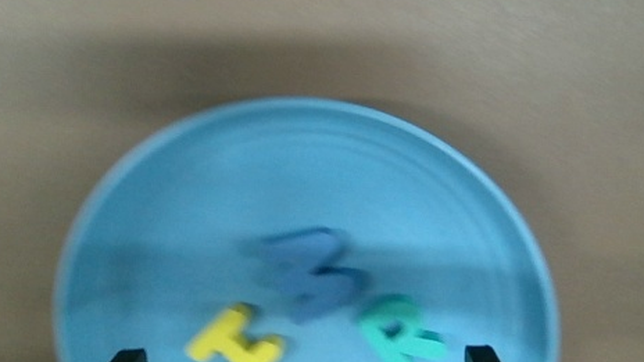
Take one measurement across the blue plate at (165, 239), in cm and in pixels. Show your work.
Real span ≈ 19.2 cm
Edges: (56, 294), (553, 294)
Apparent span = 553 - 56 = 497 px
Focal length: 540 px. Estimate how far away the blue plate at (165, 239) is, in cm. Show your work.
Distance from the camera = focal length * real span / apparent span = 540 * 19.2 / 497 = 20.9 cm
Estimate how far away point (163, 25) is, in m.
0.213
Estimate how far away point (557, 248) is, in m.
0.222
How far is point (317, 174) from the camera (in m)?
0.217
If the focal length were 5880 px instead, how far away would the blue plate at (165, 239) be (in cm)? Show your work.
Distance from the camera = focal length * real span / apparent span = 5880 * 19.2 / 497 = 227.2 cm
